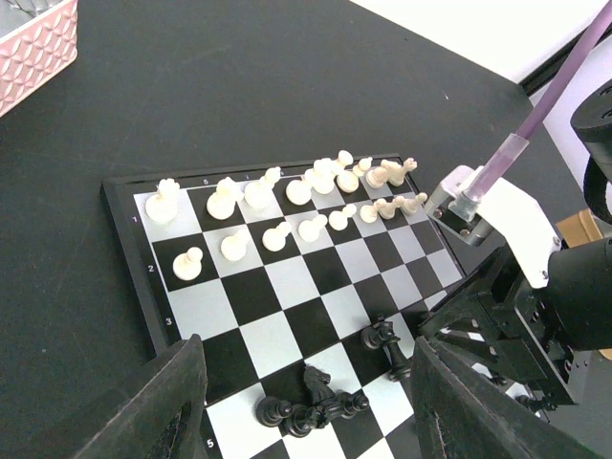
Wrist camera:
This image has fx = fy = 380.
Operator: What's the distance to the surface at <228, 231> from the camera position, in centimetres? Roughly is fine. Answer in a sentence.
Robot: In camera coordinates, the surface at <228, 231> has a depth of 24 centimetres.
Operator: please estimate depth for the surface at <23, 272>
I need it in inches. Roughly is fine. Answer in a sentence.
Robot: From the viewpoint of this photo, the surface at <23, 272> is 8 inches away.
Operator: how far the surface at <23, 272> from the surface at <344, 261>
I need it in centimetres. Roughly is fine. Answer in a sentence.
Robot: The straight-line distance between the surface at <23, 272> and the surface at <344, 261> is 20 centimetres.
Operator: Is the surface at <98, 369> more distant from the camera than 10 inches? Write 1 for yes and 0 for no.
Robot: 0
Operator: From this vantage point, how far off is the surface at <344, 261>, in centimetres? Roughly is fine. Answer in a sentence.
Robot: The surface at <344, 261> is at a depth of 28 centimetres.
